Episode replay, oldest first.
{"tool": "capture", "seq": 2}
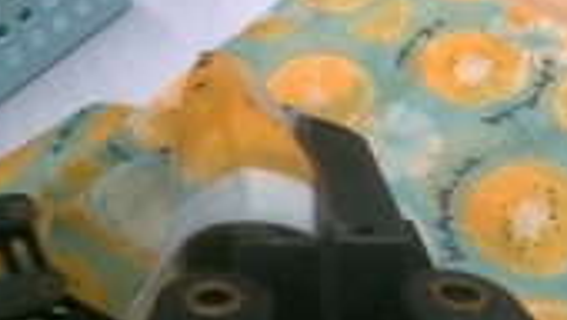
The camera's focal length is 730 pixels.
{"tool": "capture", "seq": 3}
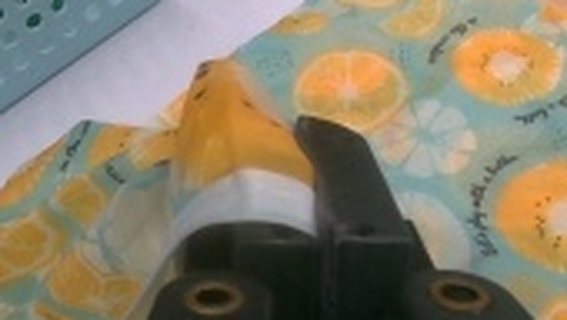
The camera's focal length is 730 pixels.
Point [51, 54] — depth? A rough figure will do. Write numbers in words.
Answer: Three hundred fifty-eight millimetres.
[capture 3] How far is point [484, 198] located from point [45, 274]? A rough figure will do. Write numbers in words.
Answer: One hundred seventy-one millimetres.
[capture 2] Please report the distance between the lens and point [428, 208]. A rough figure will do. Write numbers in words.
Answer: Two hundred ninety-four millimetres.
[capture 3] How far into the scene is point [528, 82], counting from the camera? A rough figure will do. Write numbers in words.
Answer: Three hundred twenty-four millimetres.
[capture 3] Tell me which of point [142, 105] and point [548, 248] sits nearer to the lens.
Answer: Point [548, 248].
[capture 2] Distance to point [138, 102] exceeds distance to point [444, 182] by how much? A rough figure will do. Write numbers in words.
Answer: Forty-seven millimetres.
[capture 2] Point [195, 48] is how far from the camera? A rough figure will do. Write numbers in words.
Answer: Three hundred sixty-eight millimetres.
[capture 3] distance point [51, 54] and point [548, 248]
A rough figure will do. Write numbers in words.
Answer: Two hundred forty-five millimetres.
